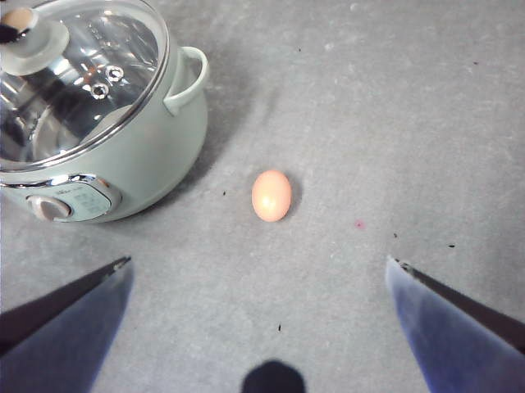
**Question:** How far forward along the gripper's axis does the egg sit relative to the gripper's fingertips?
**Answer:** Approx. 0.246 meters.

**Question:** How much do the fingers need to go left or right to get in line with the lid?
**Answer:** My estimate is 0.215 meters left.

**Question:** How far sideways must you move the gripper to be aligned with the egg?
**Answer:** Something like 0.005 meters right.

**Question:** If the hand keeps moving straight where it points, how far until the fingertips are level with the lid?
**Answer:** 0.349 meters.

